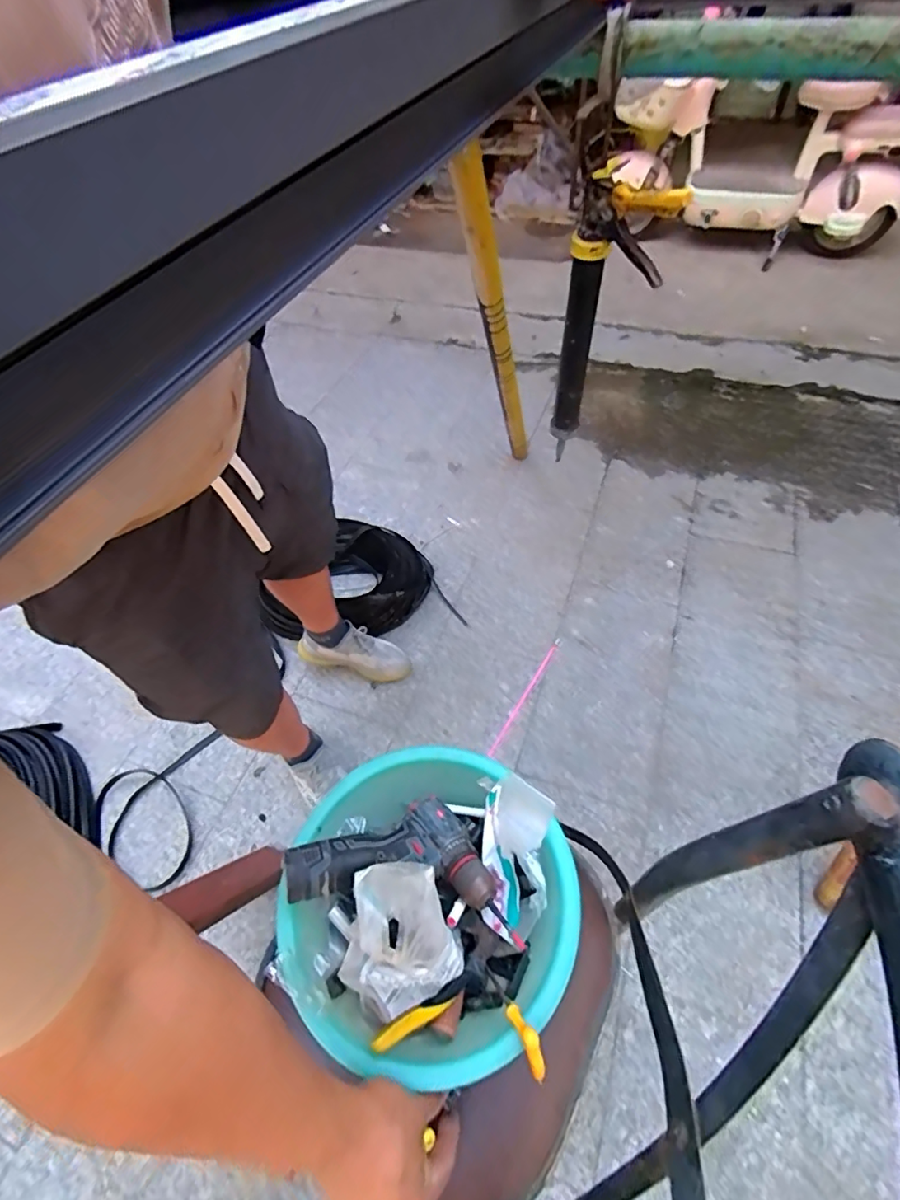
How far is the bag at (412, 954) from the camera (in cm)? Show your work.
Edges: (389, 862), (389, 1023)
True size ~ 14.7 cm
Size in the image = 1023 - 862 = 161 px
Focal length ~ 530 px
Distance from the camera = focal length * true size / size in the image = 530 * 14.7 / 161 = 48.4 cm
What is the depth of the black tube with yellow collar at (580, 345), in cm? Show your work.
Edges: (583, 234), (557, 462)
True size ~ 41.5 cm
Size in the image = sqrt((583 - 557)**2 + (462 - 234)**2) = 229 px
Distance from the camera = focal length * true size / size in the image = 530 * 41.5 / 229 = 96.0 cm
